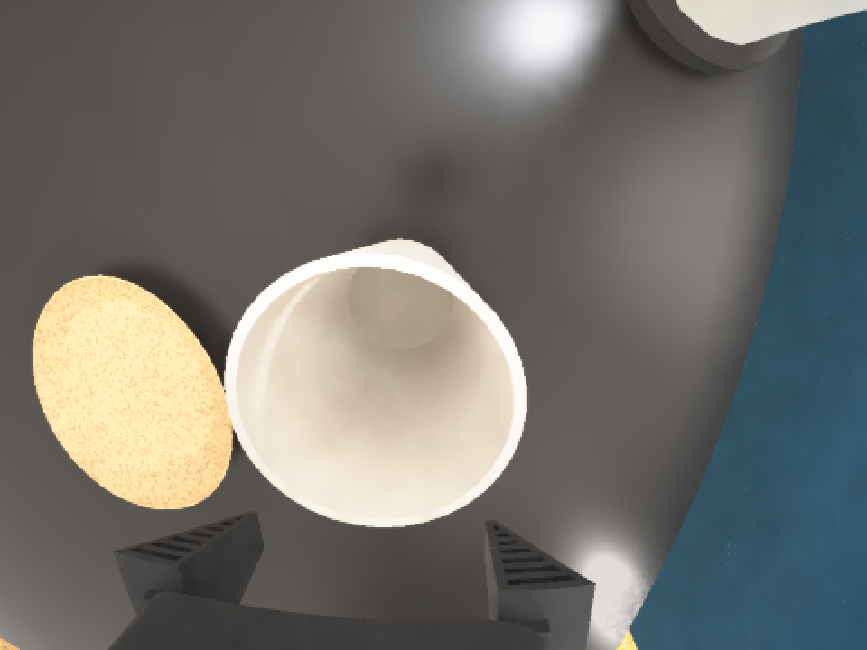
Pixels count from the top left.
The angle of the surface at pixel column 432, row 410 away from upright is 6°.
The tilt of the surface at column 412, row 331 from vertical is 90°.
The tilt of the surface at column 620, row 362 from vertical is 90°.
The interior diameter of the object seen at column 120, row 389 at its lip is 136 mm.
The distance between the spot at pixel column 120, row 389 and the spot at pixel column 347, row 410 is 158 mm.
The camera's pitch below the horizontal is 72°.
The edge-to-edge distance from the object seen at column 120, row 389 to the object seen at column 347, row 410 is 65 mm.
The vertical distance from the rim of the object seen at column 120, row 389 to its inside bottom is 12 mm.
